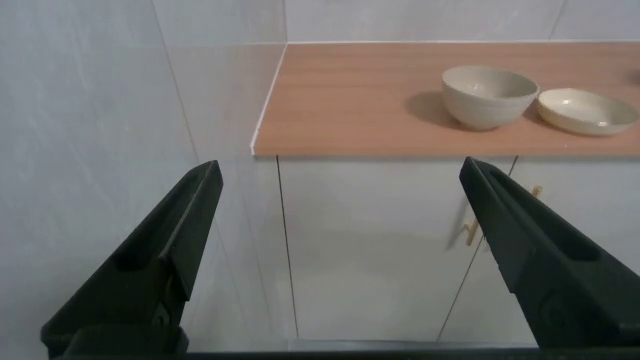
estimated depth of the surface at (625, 167) (inches): 19.2
estimated depth of the surface at (493, 296) (inches): 27.7
estimated depth of the surface at (334, 151) (inches): 18.8
estimated depth of the surface at (352, 145) (inches): 19.4
estimated depth of the surface at (562, 96) (inches): 24.0
estimated depth of the surface at (382, 331) (inches): 31.6
distance from camera to the surface at (359, 104) (inches): 24.0
the surface at (562, 96) ↔ the surface at (352, 145) distance (inches): 17.3
